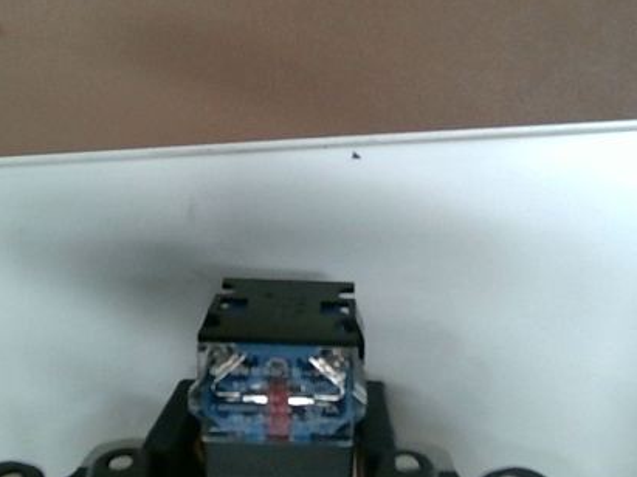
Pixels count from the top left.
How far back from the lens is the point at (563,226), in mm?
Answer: Approximately 159 mm.
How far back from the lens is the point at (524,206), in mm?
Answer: Approximately 160 mm.
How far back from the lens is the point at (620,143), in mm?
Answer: Approximately 151 mm.
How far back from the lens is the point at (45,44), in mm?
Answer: Approximately 395 mm.
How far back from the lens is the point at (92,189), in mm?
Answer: Approximately 183 mm.
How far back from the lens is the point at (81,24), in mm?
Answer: Approximately 389 mm.
